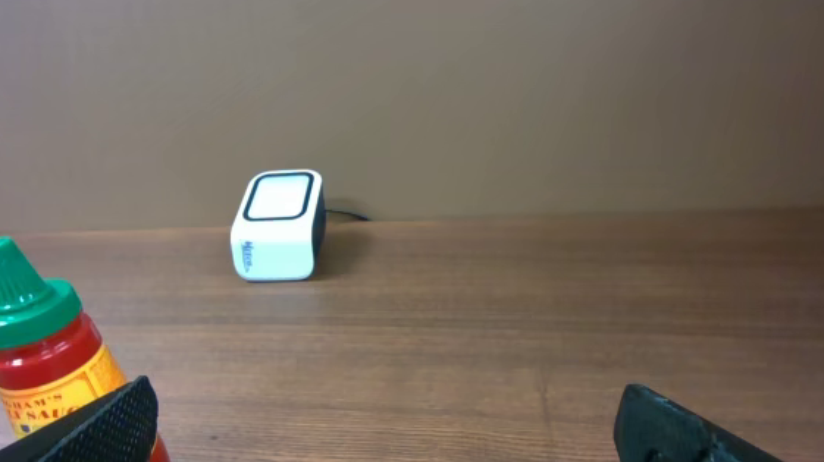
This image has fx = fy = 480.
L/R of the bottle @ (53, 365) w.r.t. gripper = left
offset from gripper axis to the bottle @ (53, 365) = left 149 millimeters and down 71 millimeters
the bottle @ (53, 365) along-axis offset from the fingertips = 93 millimeters
